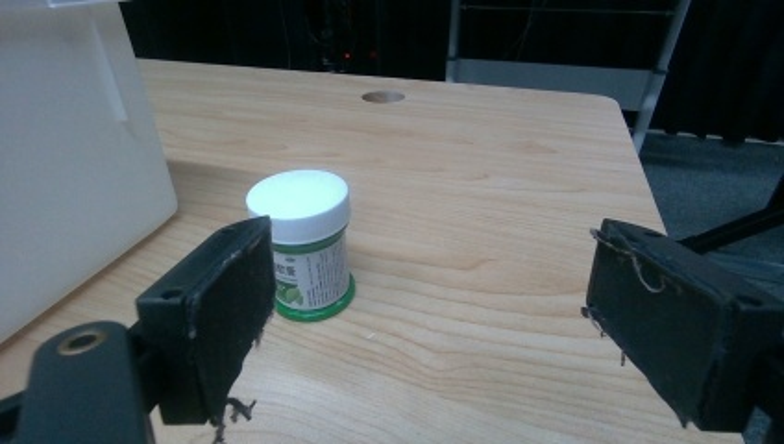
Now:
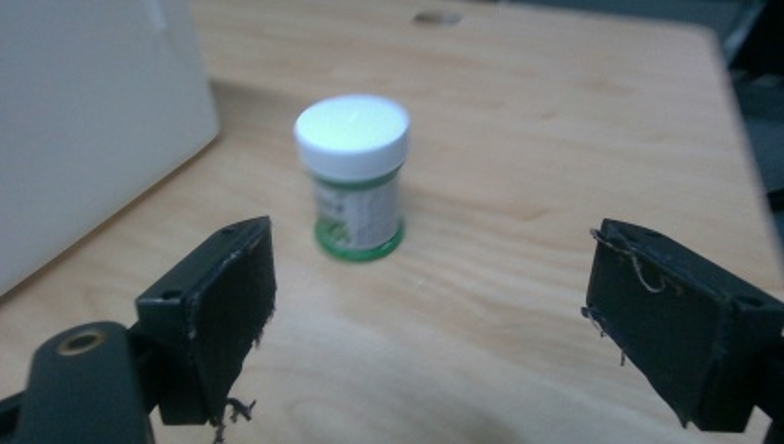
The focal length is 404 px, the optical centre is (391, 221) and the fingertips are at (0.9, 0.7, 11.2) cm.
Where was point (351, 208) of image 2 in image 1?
[300, 270]
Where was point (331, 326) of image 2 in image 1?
[286, 385]
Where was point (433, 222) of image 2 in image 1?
[381, 280]
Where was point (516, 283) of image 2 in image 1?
[460, 329]
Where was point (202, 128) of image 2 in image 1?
[161, 204]
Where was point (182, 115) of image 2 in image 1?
[140, 194]
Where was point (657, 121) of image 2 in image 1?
[578, 176]
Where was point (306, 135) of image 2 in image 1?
[256, 205]
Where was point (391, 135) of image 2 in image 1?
[334, 200]
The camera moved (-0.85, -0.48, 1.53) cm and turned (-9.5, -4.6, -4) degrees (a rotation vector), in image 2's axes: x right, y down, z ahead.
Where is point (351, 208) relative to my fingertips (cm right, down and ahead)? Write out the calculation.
Same point in image 1: (300, 270)
Lens distortion: small
Corrected for the turn = (300, 270) rotated by (9.5, 4.6, 4) degrees = (333, 197)
Parallax in x = 333 − 351 = -18 px
Pixels from centre = 333 − 391 = -58 px
Depth = (focal length × move right − pixels from centre × move ahead) / parallax = (404 × (-0.85) − (-58) × 1.53) / (-18) = (-343.4 − (-88.74)) / (-18) = -254.66 / (-18) = 14.1 cm
Right of the camera = (x − centre x) × depth / focal length = (351 − 391) × 14.1 / 404 = -1.4 cm
Down from the camera = (y − centre y) × depth / focal length = (208 − 221) × 14.1 / 404 = -0.5 cm
Offset = (right, down, depth) − fingertips = (-1.4, -0.5, 14.1) − (0.9, 0.7, 11.2) = (-2.3, -1.2, 2.9) cm
Between the fingers? no
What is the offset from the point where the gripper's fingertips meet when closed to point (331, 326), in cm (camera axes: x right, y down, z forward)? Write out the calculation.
Same point in image 1: (286, 385)
Lens distortion: small
Corrected for the turn = (286, 385) rotated by (9.5, 4.6, 4) degrees = (316, 303)
Parallax in y = 303 − 326 = -23 px
Pixels from centre = 303 − 221 = 82 px
Depth = (focal length × move down − pixels from centre × move ahead) / parallax = (404 × (-0.48) − 82 × 1.53) / (-23) = (-193.92 − 125.46) / (-23) = -319.38 / (-23) = 13.9 cm
Right of the camera = (x − centre x) × depth / focal length = (331 − 391) × 13.9 / 404 = -2.1 cm
Down from the camera = (y − centre y) × depth / focal length = (326 − 221) × 13.9 / 404 = 3.6 cm
Offset = (right, down, depth) − fingertips = (-2.1, 3.6, 13.9) − (0.9, 0.7, 11.2) = (-3.0, 2.9, 2.7) cm
Between the fingers? no
